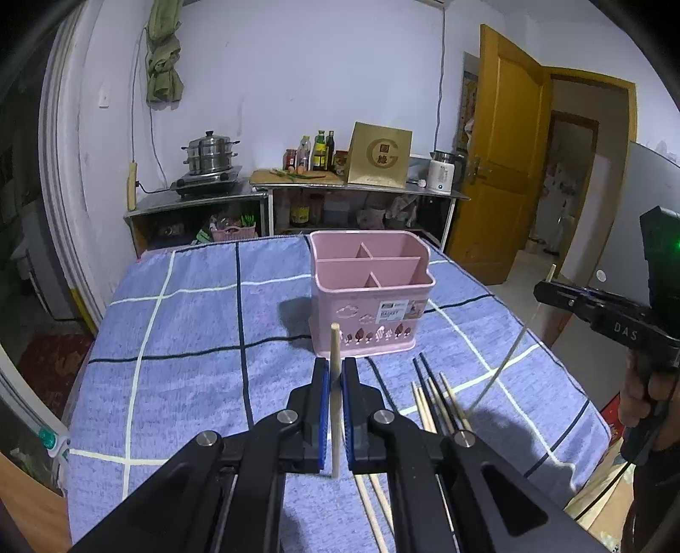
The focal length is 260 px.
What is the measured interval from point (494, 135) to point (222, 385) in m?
1.810

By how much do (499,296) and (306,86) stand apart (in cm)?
205.7

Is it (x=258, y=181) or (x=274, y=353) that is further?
(x=258, y=181)

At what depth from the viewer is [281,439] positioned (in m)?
0.071

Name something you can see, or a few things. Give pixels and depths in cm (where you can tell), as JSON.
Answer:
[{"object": "steamer pot", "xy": [209, 153], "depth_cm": 102.1}, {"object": "blue checked cloth", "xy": [191, 319], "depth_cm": 37.1}, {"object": "wooden chopstick", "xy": [335, 340]}, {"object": "yellow door", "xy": [497, 170], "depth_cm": 132.9}, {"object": "pink utensil holder", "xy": [361, 298], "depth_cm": 29.4}, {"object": "white kettle", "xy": [442, 170], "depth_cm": 120.4}]

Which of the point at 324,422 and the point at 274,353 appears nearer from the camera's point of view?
the point at 324,422

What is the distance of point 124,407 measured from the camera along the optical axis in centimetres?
22.8

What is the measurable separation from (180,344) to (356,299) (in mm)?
261

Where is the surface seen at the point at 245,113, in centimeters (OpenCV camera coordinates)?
(-54.4, -108.8, 119.4)

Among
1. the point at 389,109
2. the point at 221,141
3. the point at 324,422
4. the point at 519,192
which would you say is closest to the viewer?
the point at 324,422

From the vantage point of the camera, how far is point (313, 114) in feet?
4.249

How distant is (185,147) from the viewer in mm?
1009

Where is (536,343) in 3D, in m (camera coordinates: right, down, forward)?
(0.377, 0.086, 0.381)

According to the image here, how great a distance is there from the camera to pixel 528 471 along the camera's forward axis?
19.7 centimetres

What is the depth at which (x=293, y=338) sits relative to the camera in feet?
1.191

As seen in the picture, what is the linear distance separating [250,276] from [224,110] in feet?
4.445

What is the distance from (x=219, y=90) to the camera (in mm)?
1058

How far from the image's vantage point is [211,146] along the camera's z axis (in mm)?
1005
